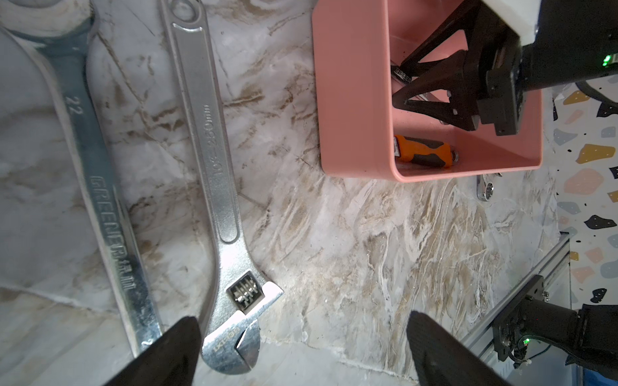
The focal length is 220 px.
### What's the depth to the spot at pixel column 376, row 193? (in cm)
The camera is separated from the spot at pixel column 376, row 193 by 23.8 cm.

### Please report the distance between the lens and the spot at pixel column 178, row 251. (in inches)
The range from the camera to the spot at pixel column 178, row 251 is 5.7 in.

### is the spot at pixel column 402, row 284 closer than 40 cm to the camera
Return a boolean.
True

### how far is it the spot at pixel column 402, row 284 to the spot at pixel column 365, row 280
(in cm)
Measured in 3D, the distance from the spot at pixel column 402, row 284 to the spot at pixel column 365, row 280 is 6.0 cm.

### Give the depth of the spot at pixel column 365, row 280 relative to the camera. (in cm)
The spot at pixel column 365, row 280 has a depth from the camera of 23.0 cm.

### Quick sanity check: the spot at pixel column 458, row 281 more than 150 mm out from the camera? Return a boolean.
True

